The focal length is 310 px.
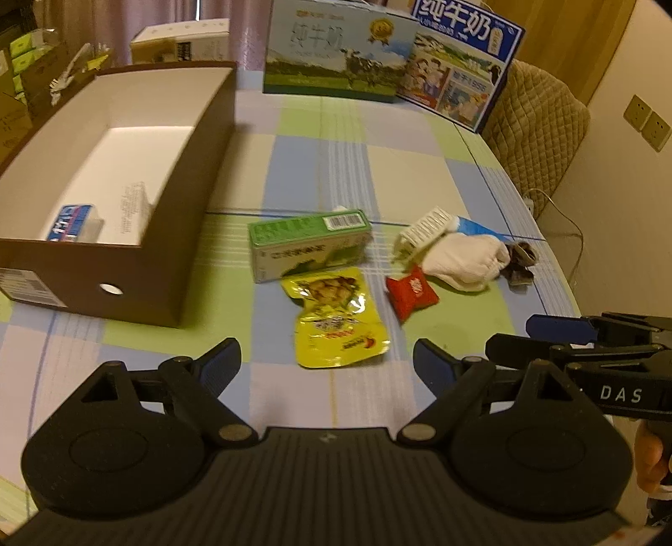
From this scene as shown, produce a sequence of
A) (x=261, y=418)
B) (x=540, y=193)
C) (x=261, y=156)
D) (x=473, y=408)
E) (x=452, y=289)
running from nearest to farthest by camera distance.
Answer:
(x=473, y=408) < (x=261, y=418) < (x=452, y=289) < (x=261, y=156) < (x=540, y=193)

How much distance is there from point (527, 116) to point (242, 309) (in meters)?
0.78

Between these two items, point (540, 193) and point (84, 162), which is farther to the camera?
point (540, 193)

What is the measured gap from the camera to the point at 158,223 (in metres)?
0.18

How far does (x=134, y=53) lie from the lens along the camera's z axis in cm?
34.9

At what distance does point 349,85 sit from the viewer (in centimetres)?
51.5

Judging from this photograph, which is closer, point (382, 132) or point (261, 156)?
point (261, 156)

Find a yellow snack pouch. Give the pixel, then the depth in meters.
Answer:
(336,324), 0.261 meters

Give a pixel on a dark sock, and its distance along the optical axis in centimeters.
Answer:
[521, 261], 31.2 centimeters

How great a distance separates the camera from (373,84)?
1.699 ft

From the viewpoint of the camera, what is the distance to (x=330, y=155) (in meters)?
0.42

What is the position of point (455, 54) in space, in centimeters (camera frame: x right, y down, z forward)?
(23.5, -40.4, 46.7)

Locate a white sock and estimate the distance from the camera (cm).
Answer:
(466, 258), 29.6 cm

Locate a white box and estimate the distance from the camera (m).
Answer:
[181,42], 0.367 m

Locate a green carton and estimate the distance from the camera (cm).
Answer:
(309, 244), 26.4 cm

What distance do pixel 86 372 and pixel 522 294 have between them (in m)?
0.47

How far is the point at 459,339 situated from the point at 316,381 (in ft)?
0.48

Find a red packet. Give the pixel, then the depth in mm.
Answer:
(412, 294), 284 mm

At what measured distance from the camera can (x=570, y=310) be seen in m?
0.34

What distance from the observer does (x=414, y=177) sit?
425 mm

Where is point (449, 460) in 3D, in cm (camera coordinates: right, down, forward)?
(2.3, 3.8, 5.1)

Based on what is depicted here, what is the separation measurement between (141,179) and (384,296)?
0.32 metres

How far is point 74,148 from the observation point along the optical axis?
0.990 feet
